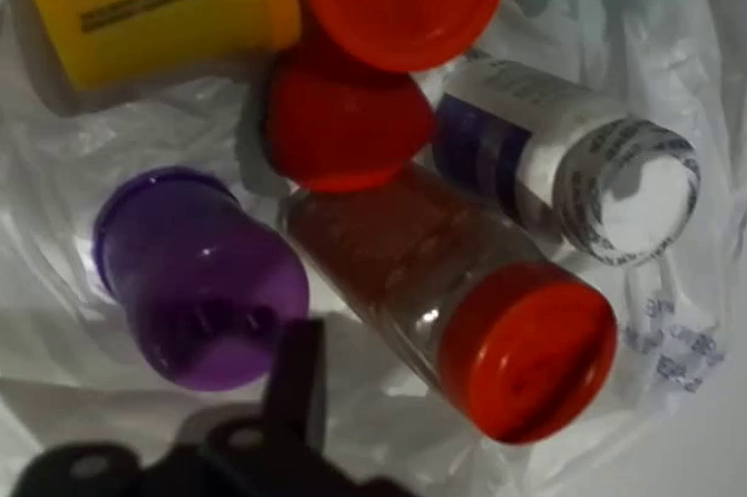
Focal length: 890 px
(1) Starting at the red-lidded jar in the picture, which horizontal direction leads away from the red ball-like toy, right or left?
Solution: Right.
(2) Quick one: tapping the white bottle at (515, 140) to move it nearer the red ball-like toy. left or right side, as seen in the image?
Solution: Right.
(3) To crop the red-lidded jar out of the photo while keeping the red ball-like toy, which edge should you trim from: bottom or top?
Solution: Bottom.
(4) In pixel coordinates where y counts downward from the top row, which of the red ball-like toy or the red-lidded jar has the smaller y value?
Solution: The red ball-like toy.
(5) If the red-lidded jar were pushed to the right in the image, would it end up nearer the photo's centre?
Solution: No.
